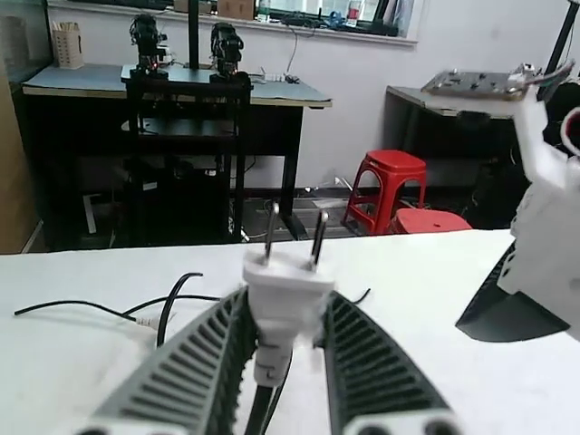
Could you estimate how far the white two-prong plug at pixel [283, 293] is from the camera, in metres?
About 0.113 metres from the camera.
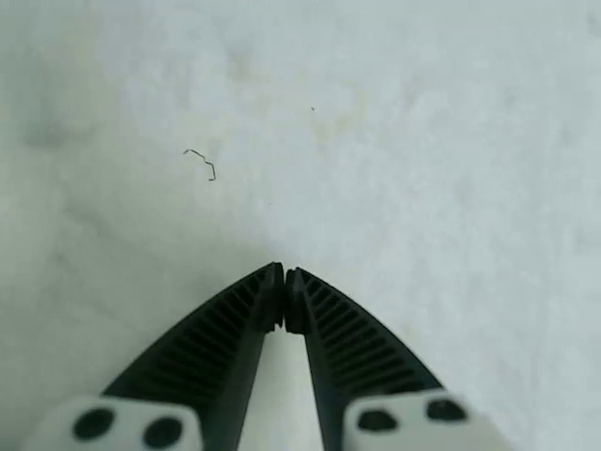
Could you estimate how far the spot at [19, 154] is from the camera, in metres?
About 0.137 metres from the camera.
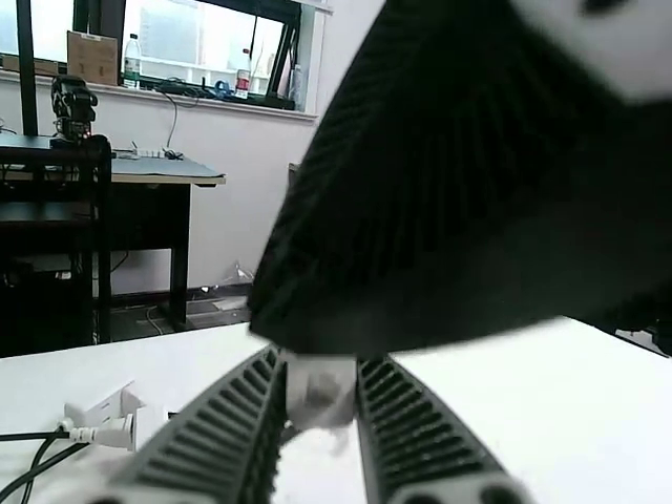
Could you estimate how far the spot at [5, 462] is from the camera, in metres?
About 0.296 metres from the camera.
